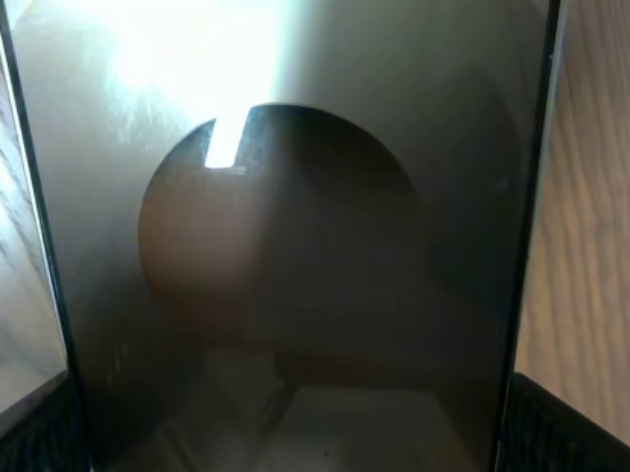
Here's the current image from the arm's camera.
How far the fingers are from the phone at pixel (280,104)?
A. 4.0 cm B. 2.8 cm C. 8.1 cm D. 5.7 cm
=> D
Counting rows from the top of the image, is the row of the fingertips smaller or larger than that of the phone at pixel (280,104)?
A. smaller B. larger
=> B
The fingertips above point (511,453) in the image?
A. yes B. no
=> A
